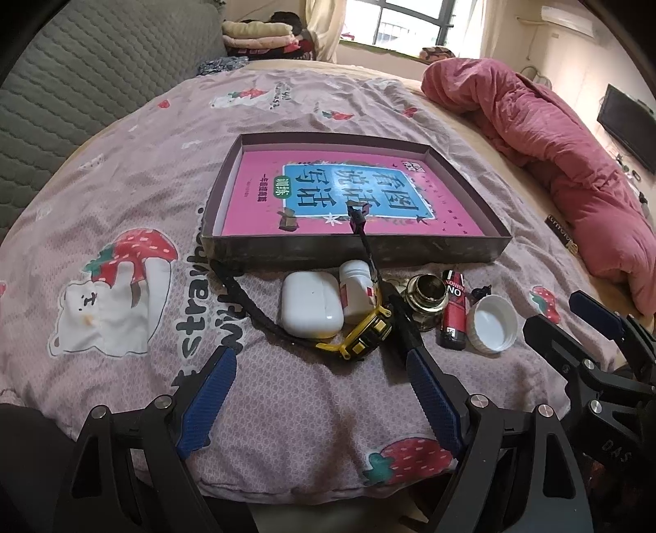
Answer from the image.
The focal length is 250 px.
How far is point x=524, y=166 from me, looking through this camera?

551mm

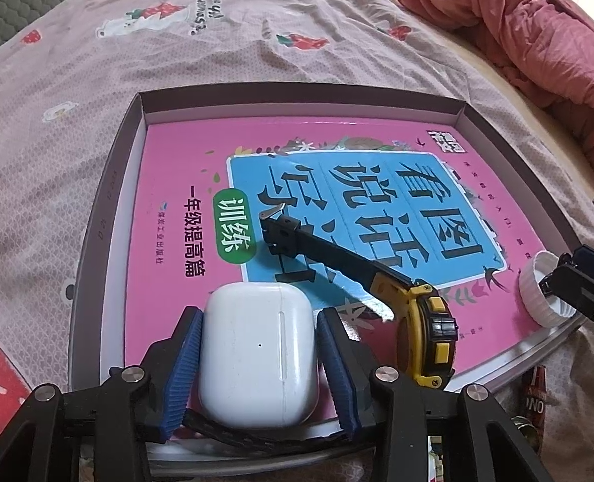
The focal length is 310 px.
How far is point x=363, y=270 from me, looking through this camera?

131mm

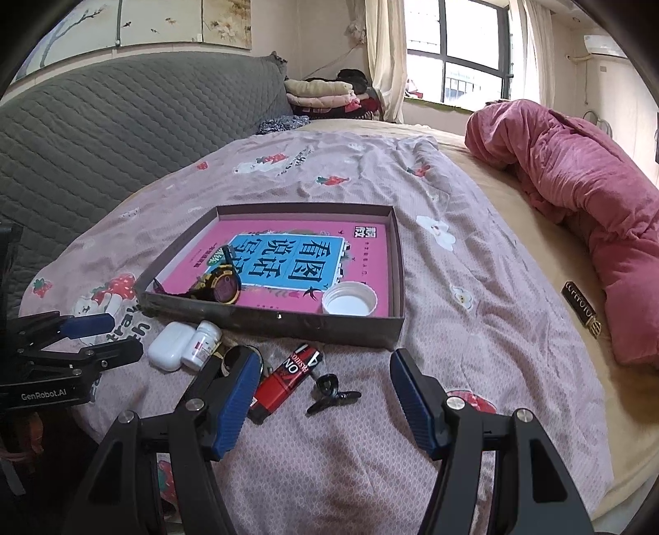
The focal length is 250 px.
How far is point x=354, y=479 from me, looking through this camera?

131mm

